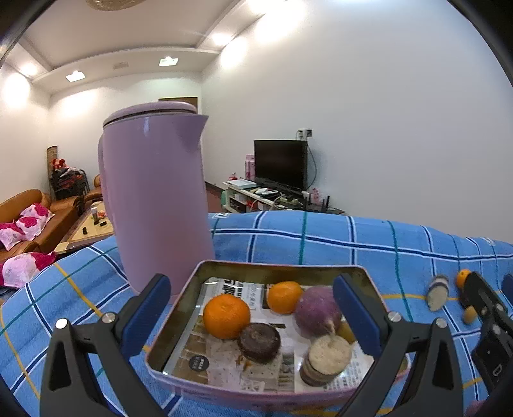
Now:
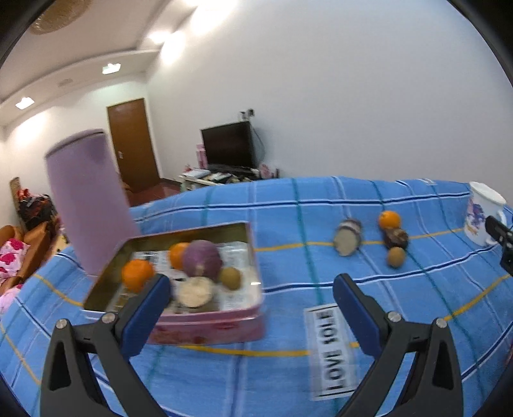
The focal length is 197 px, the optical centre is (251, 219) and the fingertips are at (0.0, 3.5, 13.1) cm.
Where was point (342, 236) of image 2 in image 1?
[437, 292]
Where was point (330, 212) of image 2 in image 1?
[421, 263]
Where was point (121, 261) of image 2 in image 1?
[192, 286]
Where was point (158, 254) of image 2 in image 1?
[243, 285]
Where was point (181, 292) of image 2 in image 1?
[313, 354]
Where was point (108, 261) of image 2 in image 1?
[183, 288]
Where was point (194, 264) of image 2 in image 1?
[322, 318]
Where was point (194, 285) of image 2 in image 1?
[329, 346]
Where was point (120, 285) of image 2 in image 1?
[190, 318]
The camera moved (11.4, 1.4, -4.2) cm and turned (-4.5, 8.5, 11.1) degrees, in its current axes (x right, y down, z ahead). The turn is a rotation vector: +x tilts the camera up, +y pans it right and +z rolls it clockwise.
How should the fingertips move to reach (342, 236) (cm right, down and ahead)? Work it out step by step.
In image 1: (437, 292)
Lens distortion: too large to triangulate
Depth ≈ 24.3 cm
Right of the camera ≈ 12.2 cm
Down from the camera ≈ 2.3 cm
From the fingertips = (right, down, depth) − fingertips = (12.2, 2.3, 24.3) − (0.0, 3.5, 13.1) = (12.2, -1.2, 11.2) cm
Between the fingers? no
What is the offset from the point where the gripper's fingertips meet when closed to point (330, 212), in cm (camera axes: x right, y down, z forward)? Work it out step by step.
In image 1: (421, 263)
Lens distortion: too large to triangulate
Depth ≈ 30.2 cm
Right of the camera ≈ 12.9 cm
Down from the camera ≈ -1.2 cm
From the fingertips = (right, down, depth) − fingertips = (12.9, -1.2, 30.2) − (0.0, 3.5, 13.1) = (12.9, -4.7, 17.1) cm
Between the fingers? no
